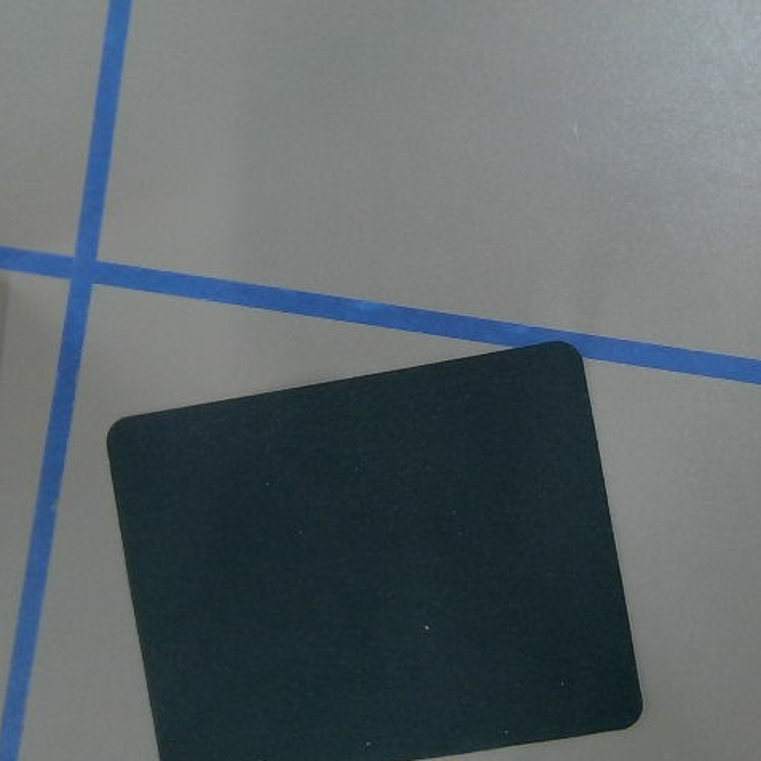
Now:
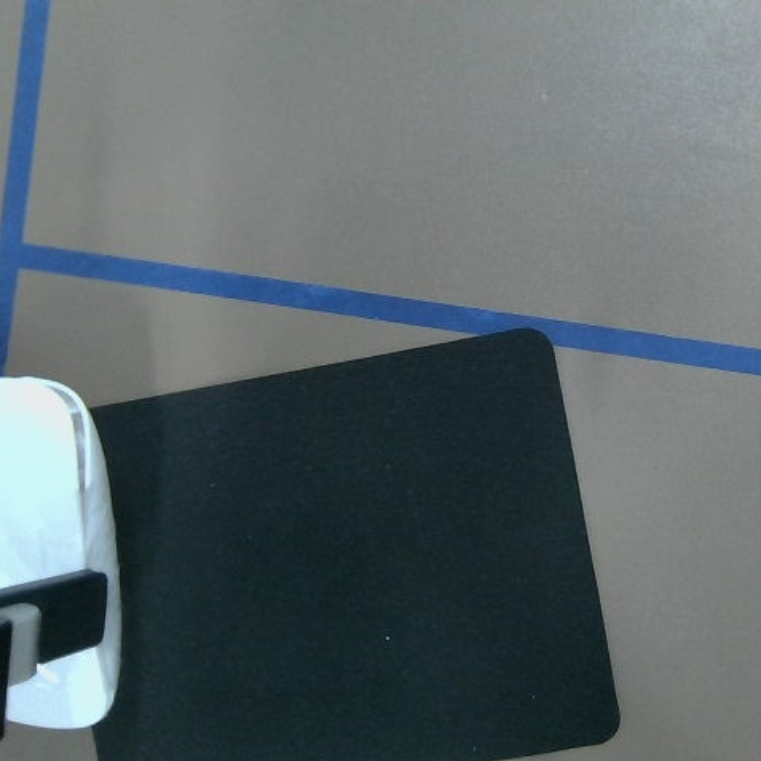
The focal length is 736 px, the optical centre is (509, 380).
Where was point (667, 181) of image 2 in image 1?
[688, 207]
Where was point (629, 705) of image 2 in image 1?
[651, 693]
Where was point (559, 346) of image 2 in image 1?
[588, 358]
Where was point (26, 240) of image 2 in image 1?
[100, 257]
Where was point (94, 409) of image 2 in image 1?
[157, 413]
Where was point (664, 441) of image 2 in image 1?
[685, 446]
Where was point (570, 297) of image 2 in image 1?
[598, 313]
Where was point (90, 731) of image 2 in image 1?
[148, 712]
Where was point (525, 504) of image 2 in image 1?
[555, 504]
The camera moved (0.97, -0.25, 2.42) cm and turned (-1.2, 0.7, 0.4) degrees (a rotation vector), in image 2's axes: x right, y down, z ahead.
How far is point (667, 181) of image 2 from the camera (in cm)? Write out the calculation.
In image 1: (688, 207)
Lens distortion: small
Without the rotation = (688, 207) rotated by (1.2, -0.7, -0.4) degrees = (678, 190)
Parallax in x = 678 - 667 = 11 px
Pixels from centre = 678 - 509 = 169 px
Depth = (focal length * move right - pixels from centre * move ahead) / parallax = (736 * 0.97 - 169 * 2.42) / 11 = (713.92 - 408.98) / 11 = 304.94 / 11 = 27.7 cm
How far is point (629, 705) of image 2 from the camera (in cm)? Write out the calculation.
In image 1: (651, 693)
Lens distortion: small
Without the rotation = (651, 693) rotated by (1.2, -0.7, -0.4) degrees = (643, 673)
Parallax in y = 673 - 705 = -32 px
Pixels from centre = 673 - 380 = 293 px
Depth = (focal length * move down - pixels from centre * move ahead) / parallax = (736 * (-0.25) - 293 * 2.42) / (-32) = (-184 - 709.06) / (-32) = -893.06 / (-32) = 27.9 cm
